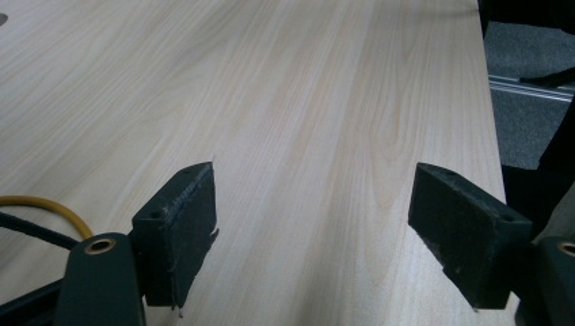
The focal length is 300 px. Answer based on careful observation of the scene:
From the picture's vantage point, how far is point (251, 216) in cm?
17.5

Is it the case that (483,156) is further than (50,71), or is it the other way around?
(50,71)

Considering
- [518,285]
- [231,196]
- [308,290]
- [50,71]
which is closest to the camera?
[518,285]

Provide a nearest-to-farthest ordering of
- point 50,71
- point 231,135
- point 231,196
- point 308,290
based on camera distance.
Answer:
point 308,290 → point 231,196 → point 231,135 → point 50,71

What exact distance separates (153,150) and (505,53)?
5.370 ft

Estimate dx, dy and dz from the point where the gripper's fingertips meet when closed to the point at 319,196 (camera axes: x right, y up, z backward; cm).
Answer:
(1.0, -1.3, -6.8)

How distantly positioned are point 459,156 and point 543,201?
0.158 meters

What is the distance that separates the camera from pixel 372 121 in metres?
0.217

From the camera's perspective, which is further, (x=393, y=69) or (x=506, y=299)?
(x=393, y=69)

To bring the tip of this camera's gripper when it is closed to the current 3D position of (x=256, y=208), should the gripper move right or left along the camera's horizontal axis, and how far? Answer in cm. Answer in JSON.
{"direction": "left", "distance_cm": 2.8}

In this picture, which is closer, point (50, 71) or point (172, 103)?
point (172, 103)

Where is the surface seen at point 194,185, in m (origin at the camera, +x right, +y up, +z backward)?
(-0.026, -0.006, -0.082)

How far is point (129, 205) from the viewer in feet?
0.593

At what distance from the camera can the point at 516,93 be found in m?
1.173

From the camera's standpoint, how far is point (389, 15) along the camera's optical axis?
0.304 m

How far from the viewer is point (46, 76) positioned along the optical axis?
0.853 ft

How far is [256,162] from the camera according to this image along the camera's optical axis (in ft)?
0.648

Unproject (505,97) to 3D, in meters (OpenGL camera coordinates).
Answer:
(0.866, 0.263, -1.162)

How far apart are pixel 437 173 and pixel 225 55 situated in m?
0.232

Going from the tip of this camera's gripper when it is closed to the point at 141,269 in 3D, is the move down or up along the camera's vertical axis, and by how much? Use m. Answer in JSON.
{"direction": "down", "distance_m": 0.017}

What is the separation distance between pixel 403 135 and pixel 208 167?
15.9 cm

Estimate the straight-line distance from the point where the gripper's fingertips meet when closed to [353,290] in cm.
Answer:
7.1

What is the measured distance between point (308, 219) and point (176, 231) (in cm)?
11.1

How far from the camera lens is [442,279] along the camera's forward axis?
15.1cm

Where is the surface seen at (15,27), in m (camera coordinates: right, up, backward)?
(-0.288, 0.143, -0.311)

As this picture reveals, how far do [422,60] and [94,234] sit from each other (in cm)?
28.1

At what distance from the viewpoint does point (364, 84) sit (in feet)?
0.790
